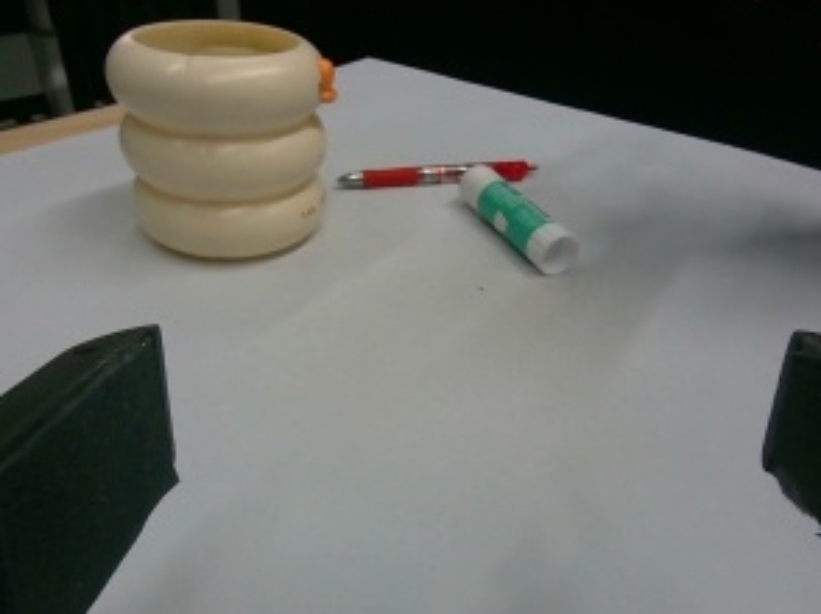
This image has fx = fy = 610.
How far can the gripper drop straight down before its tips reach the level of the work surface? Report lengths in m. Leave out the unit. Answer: 0.095
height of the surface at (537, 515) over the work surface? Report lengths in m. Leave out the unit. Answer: 0.000
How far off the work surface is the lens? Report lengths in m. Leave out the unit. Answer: 0.168
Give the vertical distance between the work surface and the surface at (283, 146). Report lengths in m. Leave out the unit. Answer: 0.059
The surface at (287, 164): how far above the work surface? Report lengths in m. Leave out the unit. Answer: 0.050
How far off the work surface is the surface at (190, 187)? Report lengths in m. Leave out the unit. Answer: 0.042
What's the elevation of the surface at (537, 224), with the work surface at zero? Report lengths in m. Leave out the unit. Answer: 0.024
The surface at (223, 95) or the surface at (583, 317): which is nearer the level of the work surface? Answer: surface at (583, 317)
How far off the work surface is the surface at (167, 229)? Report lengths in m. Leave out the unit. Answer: 0.018
